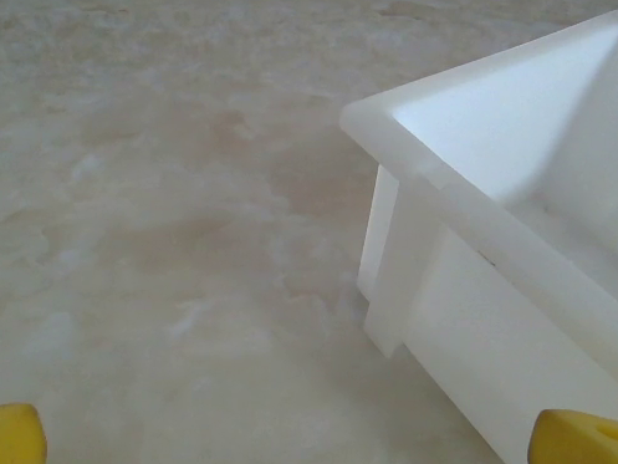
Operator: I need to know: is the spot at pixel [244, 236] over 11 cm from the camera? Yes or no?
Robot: Yes
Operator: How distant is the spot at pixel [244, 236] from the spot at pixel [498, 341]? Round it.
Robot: Approximately 11 cm
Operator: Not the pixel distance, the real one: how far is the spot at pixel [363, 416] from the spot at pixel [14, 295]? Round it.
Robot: Approximately 14 cm
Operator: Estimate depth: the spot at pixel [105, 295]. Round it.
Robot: Approximately 18 cm
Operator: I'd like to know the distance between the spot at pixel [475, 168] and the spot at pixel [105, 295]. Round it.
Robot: Approximately 15 cm
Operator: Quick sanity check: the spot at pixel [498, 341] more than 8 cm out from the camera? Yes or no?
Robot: Yes
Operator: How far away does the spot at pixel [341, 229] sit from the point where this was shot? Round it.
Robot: Approximately 21 cm
